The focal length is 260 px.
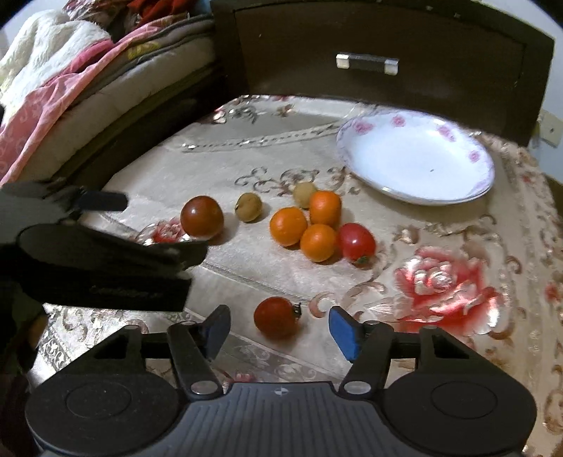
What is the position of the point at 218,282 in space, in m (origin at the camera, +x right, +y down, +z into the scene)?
(-0.053, 0.028, 0.212)

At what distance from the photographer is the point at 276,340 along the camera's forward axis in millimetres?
176

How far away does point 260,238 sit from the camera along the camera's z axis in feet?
0.768

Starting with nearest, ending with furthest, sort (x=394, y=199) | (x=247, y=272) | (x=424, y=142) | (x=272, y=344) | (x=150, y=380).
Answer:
(x=150, y=380)
(x=272, y=344)
(x=247, y=272)
(x=394, y=199)
(x=424, y=142)

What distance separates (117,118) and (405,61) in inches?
16.41

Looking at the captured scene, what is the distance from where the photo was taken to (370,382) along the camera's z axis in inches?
2.27

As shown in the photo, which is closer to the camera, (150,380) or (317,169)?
(150,380)

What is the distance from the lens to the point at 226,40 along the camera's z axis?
0.349m

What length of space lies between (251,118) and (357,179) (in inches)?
8.72

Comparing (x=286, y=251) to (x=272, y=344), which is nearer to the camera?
(x=272, y=344)

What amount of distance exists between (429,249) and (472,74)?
0.887ft

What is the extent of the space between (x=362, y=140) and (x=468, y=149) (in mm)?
134

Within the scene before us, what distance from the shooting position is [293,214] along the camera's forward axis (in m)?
0.211

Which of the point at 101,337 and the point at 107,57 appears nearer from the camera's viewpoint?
the point at 101,337

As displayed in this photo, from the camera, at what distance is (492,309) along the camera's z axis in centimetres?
15.2

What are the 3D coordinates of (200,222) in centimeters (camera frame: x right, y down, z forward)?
(-7.2, -2.2, 21.7)

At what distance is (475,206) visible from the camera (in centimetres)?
21.4

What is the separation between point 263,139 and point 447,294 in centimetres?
29.4

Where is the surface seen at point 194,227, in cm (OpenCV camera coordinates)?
(-7.8, -1.8, 21.9)

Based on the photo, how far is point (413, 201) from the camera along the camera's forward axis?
0.198 meters

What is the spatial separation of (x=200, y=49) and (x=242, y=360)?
49.5cm

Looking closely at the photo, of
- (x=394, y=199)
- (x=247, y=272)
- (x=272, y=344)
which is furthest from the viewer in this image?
(x=394, y=199)

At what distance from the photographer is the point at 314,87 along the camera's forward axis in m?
0.364
